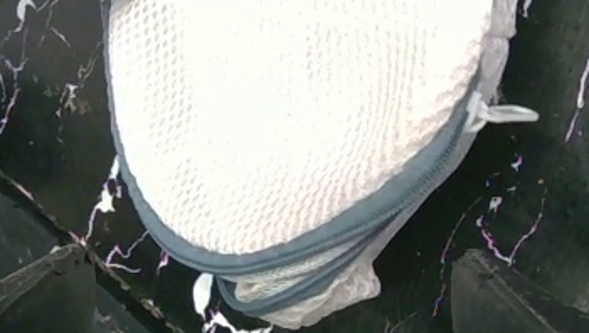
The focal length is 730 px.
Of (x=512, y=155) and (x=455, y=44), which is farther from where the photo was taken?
(x=512, y=155)

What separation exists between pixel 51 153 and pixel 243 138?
0.139 meters

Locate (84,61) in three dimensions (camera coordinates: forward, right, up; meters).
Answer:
(0.320, -0.091, 0.046)

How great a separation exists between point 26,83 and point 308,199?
0.200m

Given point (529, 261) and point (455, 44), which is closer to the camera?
point (455, 44)

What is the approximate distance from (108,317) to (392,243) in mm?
139

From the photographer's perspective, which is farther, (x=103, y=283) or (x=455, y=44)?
(x=103, y=283)

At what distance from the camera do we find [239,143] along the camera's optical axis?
0.740 feet

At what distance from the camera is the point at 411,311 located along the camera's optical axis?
0.752 ft

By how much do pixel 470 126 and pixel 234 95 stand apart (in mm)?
89

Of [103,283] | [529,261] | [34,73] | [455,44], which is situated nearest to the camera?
[455,44]

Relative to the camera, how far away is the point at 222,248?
20.9 centimetres

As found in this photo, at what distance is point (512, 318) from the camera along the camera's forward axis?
10.4 centimetres

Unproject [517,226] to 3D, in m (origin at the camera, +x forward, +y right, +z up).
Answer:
(0.212, 0.065, -0.018)

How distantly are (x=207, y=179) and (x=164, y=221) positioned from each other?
0.020 metres

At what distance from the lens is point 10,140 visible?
13.61 inches

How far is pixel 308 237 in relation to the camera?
0.191m

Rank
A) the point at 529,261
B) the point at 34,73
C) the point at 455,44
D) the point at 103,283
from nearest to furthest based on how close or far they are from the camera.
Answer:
1. the point at 455,44
2. the point at 529,261
3. the point at 103,283
4. the point at 34,73

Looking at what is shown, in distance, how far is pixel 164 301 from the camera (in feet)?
0.941

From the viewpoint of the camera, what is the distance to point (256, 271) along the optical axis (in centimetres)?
19.8

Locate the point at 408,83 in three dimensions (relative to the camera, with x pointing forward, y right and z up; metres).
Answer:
(0.183, 0.028, 0.021)

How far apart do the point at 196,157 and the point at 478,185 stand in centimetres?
8.9

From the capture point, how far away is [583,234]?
0.662 ft
